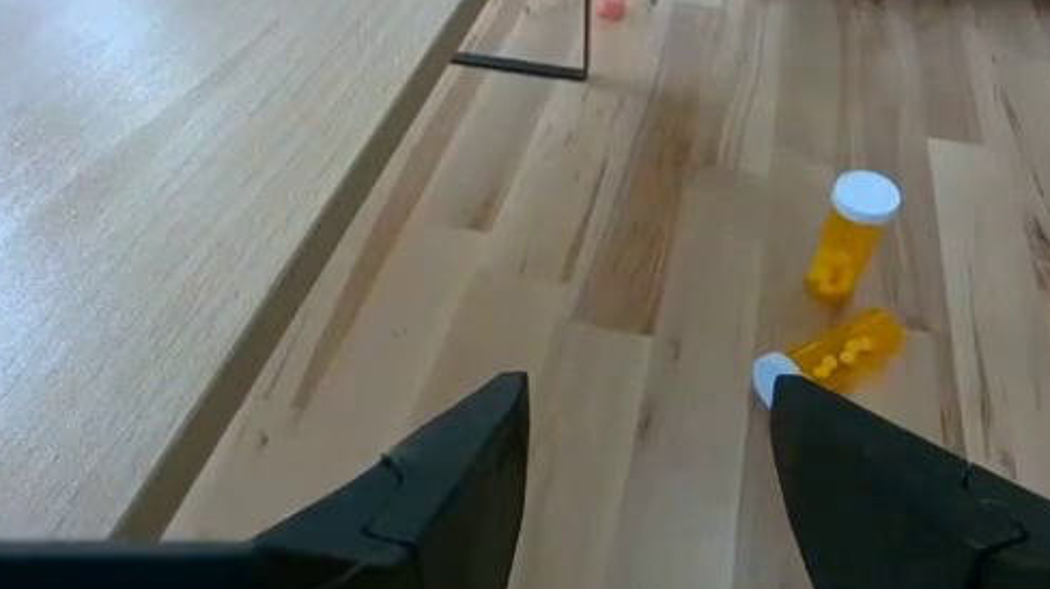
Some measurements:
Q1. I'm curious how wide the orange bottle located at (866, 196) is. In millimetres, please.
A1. 23 millimetres

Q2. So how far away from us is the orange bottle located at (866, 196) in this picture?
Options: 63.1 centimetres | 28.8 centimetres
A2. 28.8 centimetres

